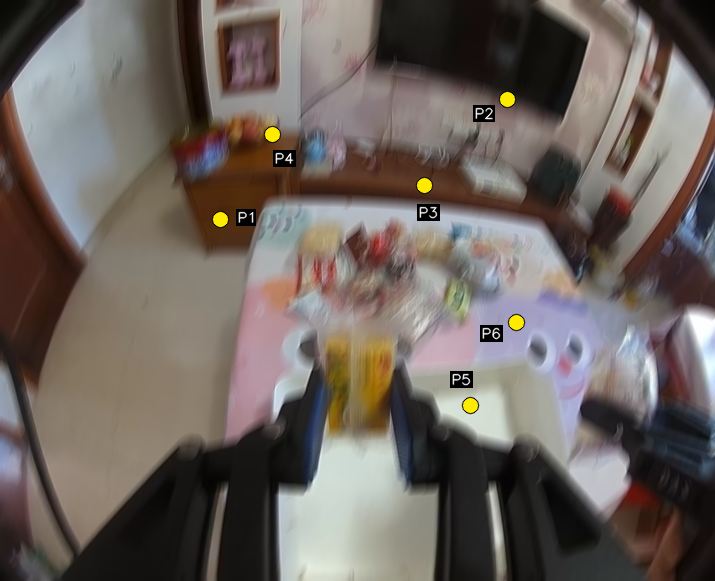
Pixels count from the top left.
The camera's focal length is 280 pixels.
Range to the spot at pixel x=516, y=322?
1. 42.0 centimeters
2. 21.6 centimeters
1

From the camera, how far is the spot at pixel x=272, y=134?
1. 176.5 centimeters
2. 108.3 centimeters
2

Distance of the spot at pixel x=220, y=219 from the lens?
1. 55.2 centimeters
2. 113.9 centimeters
2

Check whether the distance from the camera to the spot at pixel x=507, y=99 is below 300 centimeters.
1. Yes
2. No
1

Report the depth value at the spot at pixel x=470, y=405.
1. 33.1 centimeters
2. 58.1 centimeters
1

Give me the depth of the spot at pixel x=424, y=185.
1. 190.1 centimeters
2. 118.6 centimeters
2

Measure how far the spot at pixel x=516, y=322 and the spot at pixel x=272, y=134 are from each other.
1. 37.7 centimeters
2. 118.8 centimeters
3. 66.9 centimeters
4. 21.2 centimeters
2

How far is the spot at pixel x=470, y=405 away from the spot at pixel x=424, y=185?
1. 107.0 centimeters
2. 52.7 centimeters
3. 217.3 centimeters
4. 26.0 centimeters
1

